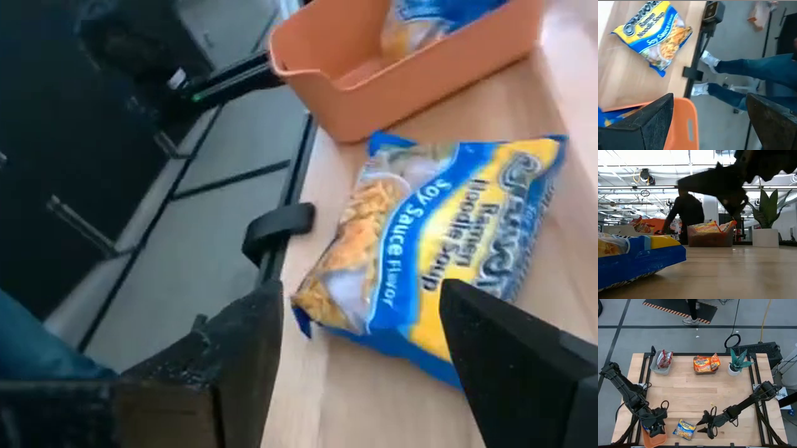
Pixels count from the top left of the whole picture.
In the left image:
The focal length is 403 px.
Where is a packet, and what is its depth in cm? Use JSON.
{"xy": [445, 260], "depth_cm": 18.4}
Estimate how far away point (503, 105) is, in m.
0.280
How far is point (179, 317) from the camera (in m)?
1.665
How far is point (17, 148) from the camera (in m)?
2.039
